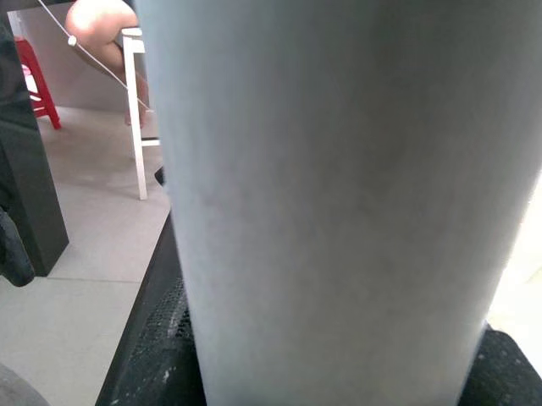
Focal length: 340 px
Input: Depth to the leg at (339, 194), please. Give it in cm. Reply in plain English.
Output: The depth is 4.7 cm.
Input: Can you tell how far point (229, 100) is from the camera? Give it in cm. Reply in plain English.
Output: Around 4.6 cm.
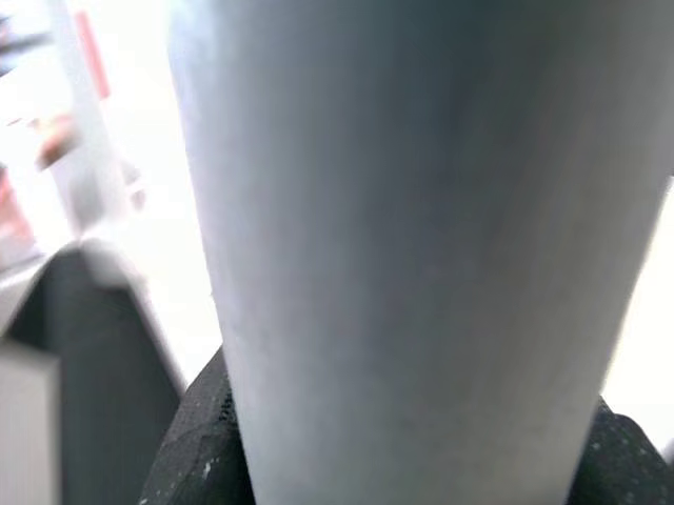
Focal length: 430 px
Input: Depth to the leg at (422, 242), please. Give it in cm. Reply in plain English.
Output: The depth is 4.2 cm.
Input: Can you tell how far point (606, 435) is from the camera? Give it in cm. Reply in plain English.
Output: Around 6.4 cm.
